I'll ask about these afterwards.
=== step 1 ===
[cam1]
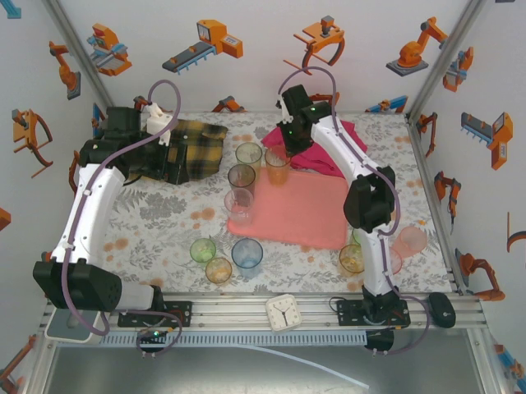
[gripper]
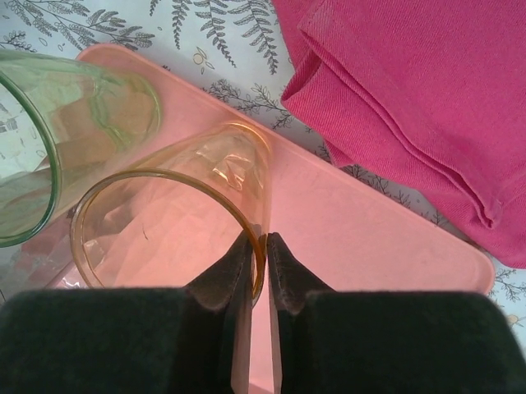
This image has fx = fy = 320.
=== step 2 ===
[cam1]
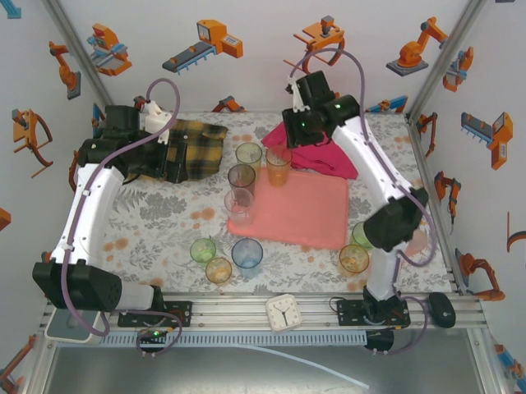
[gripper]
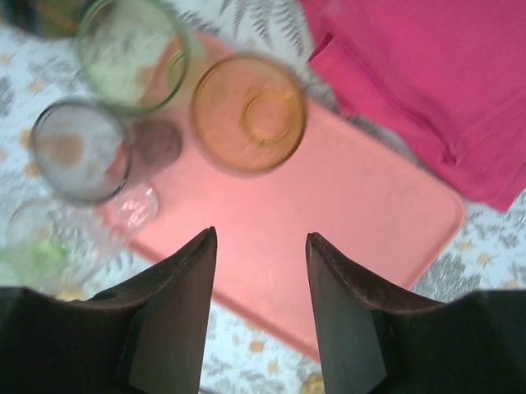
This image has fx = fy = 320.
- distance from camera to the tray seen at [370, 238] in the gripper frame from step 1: 28 centimeters
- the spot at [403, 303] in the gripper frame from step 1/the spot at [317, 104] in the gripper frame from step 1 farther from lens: the spot at [317, 104] in the gripper frame from step 1
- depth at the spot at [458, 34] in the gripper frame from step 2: 29 centimeters
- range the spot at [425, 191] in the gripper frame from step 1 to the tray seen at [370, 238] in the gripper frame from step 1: 7 centimeters
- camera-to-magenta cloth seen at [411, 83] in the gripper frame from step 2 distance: 31 centimeters
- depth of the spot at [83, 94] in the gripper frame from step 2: 38 centimeters
